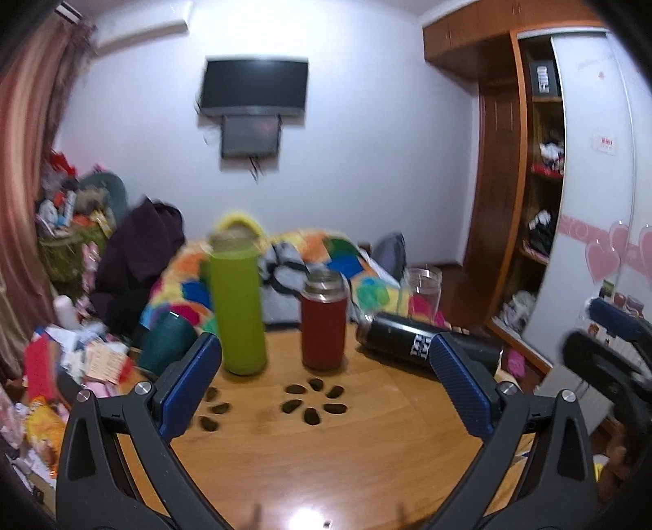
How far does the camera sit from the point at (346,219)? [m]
About 1.962 m.
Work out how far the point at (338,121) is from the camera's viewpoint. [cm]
Somewhere near 165.0 cm.
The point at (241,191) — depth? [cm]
About 165.4 cm.
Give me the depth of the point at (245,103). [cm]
Roughly 136.8 cm.
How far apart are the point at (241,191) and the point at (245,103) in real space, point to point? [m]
The distance is about 0.636 m.
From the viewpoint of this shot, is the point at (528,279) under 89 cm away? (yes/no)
No
